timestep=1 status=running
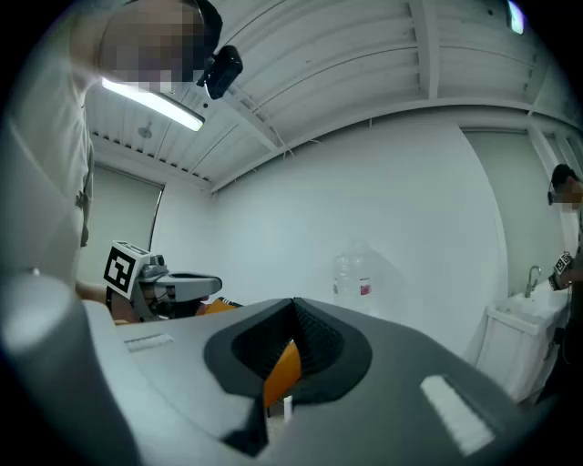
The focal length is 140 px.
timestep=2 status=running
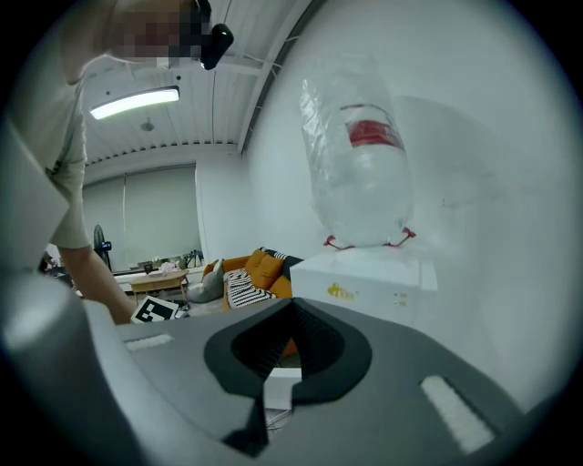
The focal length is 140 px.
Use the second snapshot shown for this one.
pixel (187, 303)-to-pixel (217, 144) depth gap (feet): 3
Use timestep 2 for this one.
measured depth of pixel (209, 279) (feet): 5
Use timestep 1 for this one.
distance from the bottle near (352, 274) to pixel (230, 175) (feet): 8
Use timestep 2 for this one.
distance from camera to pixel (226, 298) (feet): 4
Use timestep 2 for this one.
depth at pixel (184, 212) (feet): 8
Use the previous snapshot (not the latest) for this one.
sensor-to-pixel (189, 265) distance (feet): 7
